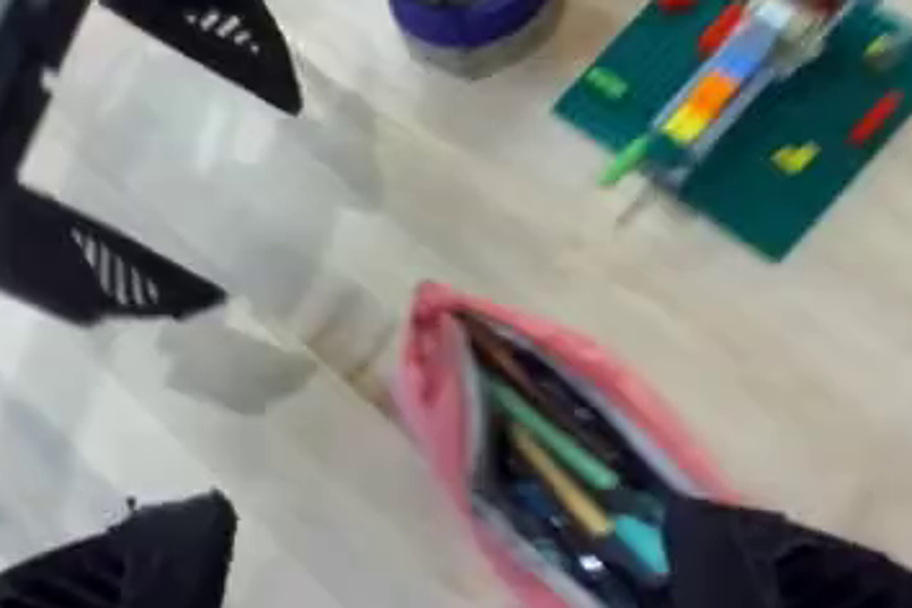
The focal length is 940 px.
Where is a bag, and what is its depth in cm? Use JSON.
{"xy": [560, 449], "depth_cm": 46.9}
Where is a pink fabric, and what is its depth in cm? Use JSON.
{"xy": [426, 382], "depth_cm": 45.4}
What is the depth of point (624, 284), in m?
0.522
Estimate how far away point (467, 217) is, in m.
0.551
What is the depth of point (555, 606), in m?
0.433
